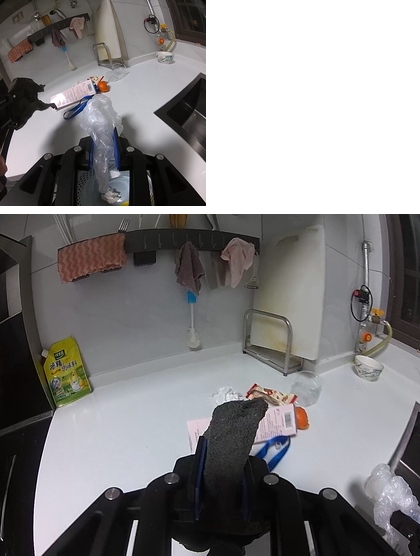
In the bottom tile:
Pixel [285, 469] and the wall rail at [189, 238] are 57.3 centimeters apart.
Pixel [123, 499] and pixel [180, 260] are 52.4 centimeters apart.
Pixel [282, 485] and pixel [191, 527] are 5.3 centimeters apart.
Pixel [315, 436] and pixel [109, 284] are 61.6 centimeters apart.
The distance between the camera and the wall rail at [189, 238] comes out to 41.0 centimeters.
Of pixel [285, 469] and pixel [191, 527], the one in front from the camera's view is pixel [191, 527].
When pixel [180, 260] and pixel [123, 499] are compared by distance to the camera, the closer is pixel [123, 499].
